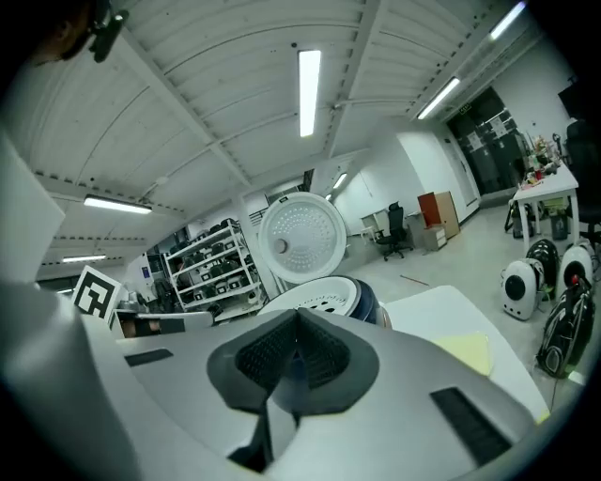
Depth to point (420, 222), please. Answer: Depth: 229.9 cm.
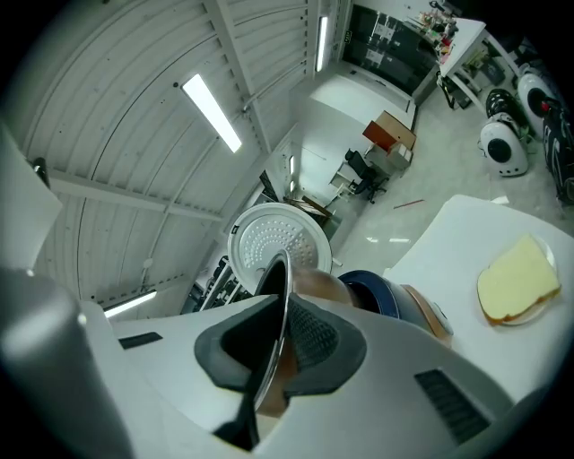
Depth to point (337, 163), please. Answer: Depth: 365.7 cm.
